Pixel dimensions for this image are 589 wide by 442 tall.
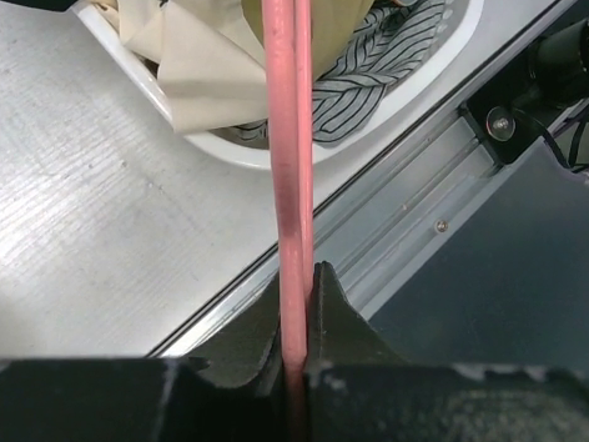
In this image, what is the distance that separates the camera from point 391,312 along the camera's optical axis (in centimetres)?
38.3

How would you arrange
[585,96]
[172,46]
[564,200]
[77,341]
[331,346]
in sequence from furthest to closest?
[564,200]
[585,96]
[77,341]
[172,46]
[331,346]

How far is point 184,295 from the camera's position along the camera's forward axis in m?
0.34

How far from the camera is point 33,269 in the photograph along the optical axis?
1.040 feet

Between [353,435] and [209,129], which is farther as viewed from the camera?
[209,129]

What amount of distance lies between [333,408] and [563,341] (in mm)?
476

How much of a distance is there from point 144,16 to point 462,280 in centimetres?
30.6

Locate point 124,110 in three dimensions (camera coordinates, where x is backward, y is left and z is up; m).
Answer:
(-0.334, 0.113, 0.074)

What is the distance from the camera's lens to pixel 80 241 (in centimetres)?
32.5

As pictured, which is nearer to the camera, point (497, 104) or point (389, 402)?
point (389, 402)

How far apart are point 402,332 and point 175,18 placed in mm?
278

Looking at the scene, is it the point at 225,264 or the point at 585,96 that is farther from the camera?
the point at 585,96

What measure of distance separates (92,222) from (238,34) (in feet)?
0.52

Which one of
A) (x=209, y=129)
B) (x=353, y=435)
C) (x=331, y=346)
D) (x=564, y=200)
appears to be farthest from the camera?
(x=564, y=200)

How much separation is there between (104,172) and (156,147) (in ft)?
0.12

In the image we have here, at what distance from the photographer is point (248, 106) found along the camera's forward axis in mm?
236

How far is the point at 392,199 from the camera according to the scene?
38.7cm

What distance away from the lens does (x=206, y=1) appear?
0.782 feet

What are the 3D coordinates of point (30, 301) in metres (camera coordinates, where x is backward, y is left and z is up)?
(-0.316, 0.163, -0.050)

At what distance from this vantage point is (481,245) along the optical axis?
408mm

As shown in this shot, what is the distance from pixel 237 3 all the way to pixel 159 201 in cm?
14.6

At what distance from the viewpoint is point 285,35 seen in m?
0.07

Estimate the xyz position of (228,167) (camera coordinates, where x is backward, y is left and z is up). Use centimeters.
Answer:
(-35.2, 4.6, 3.8)
